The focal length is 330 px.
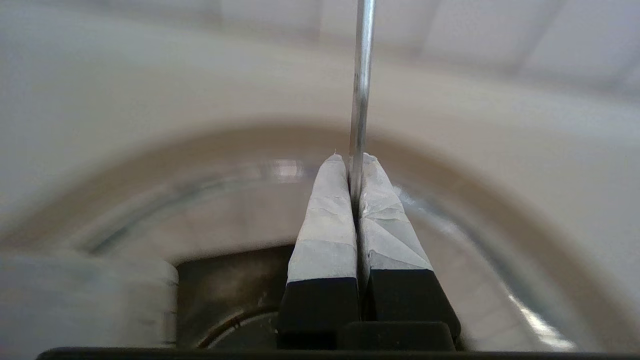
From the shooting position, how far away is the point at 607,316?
0.151 metres
